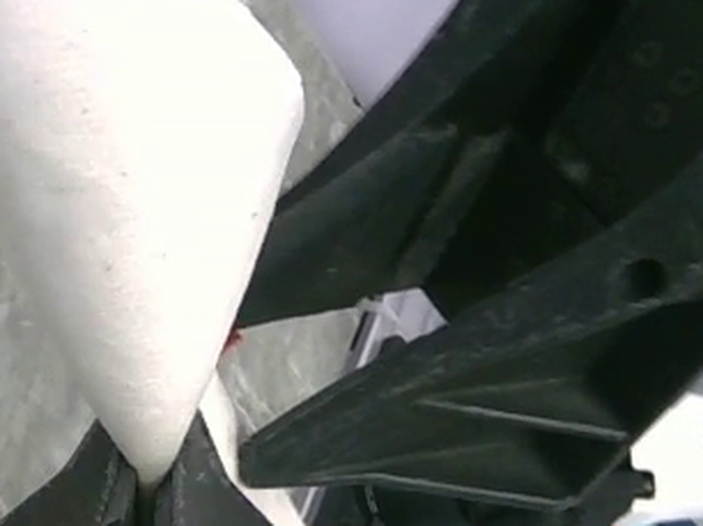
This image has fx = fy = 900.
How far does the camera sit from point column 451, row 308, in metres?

0.235 metres

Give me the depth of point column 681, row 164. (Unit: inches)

7.4 inches

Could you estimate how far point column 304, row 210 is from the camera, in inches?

7.6 inches

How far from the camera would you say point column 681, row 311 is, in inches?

7.1 inches

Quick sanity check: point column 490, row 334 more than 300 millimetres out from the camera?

nope

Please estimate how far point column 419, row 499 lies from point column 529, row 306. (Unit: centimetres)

34.7 centimetres

